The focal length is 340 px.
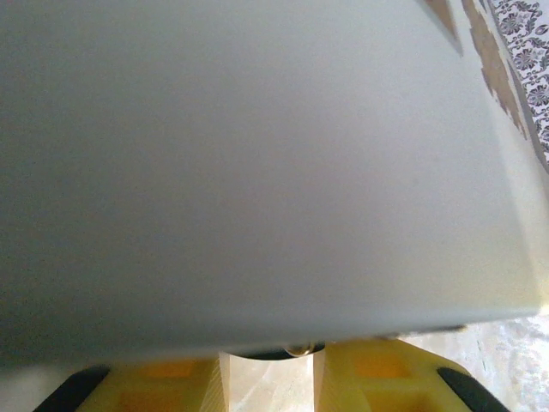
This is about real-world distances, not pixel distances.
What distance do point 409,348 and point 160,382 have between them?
0.165ft

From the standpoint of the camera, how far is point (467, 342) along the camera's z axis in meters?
0.24

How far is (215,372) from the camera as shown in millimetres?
67

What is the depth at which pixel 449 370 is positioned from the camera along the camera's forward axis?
63 mm

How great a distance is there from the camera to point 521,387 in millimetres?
293

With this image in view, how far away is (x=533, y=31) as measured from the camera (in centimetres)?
49.9

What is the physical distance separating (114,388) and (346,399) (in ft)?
0.13

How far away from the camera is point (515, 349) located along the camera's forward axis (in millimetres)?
311

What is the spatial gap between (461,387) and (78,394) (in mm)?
65

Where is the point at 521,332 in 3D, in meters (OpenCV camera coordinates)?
(0.257, 0.126, 0.339)

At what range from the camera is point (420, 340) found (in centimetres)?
19.5

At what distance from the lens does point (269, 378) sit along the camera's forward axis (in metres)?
0.12

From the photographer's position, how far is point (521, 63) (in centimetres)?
51.3

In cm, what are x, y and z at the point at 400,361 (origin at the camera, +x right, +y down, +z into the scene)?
(2.7, 3.1, 6.9)

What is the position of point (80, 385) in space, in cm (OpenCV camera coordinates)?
(-3.3, 3.1, 5.8)
